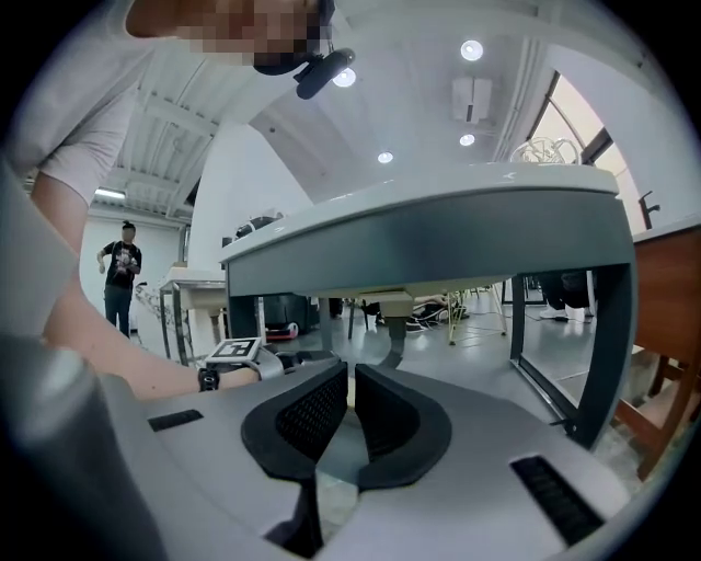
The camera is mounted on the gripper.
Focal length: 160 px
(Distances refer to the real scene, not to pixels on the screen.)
the spot at (420, 165) / the spot at (326, 214) distance ... 681.3 centimetres
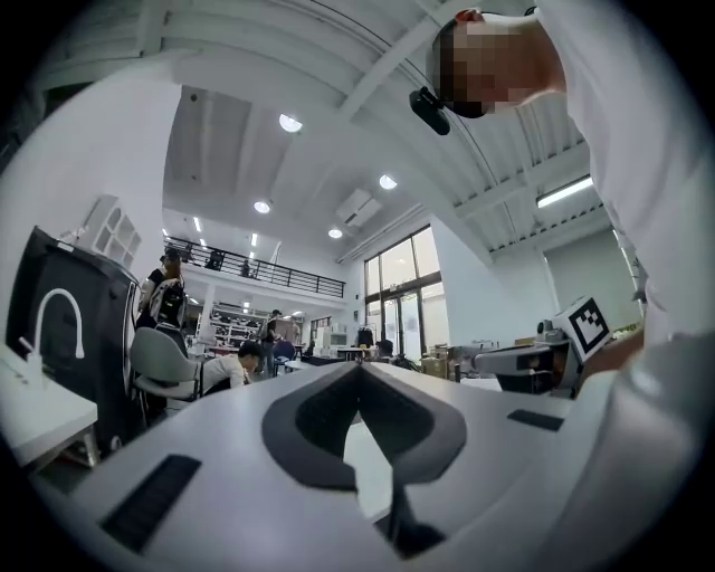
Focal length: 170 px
the spot at (304, 167) / the spot at (334, 188) distance ... 108.6 centimetres
